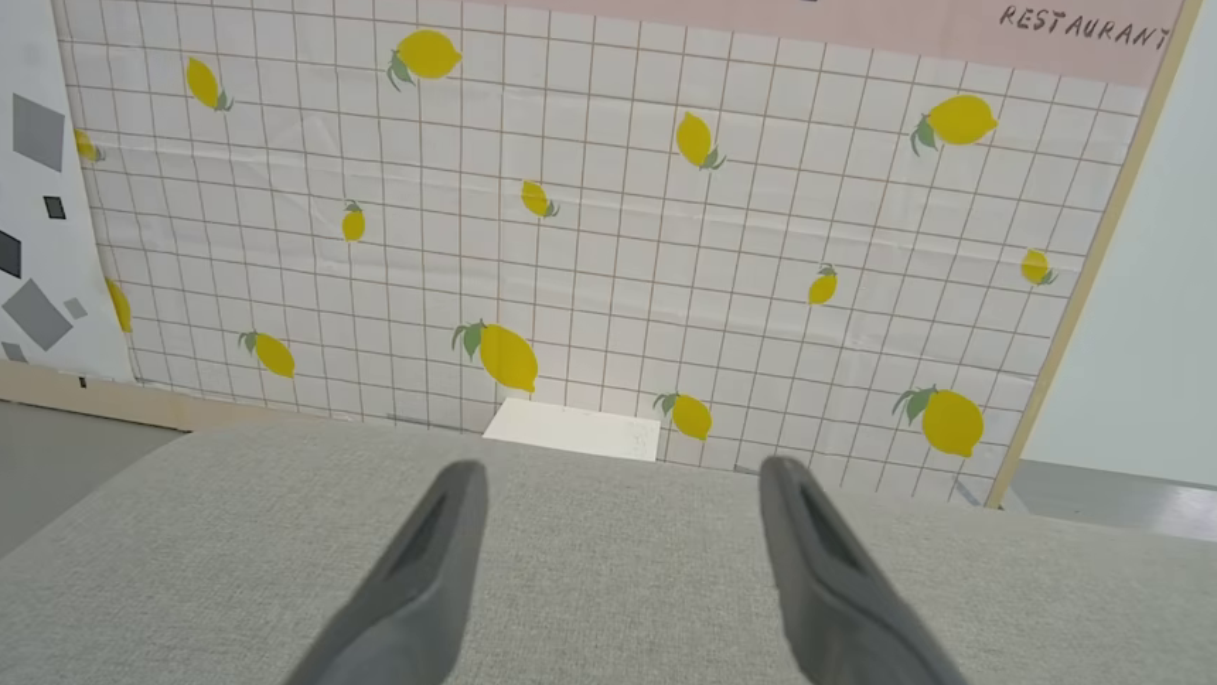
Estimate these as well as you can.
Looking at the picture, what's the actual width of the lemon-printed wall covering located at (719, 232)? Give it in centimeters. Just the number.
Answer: 44.6
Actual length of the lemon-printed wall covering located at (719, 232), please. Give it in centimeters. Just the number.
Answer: 119.2
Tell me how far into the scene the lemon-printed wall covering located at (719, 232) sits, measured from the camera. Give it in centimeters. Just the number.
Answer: 80.1
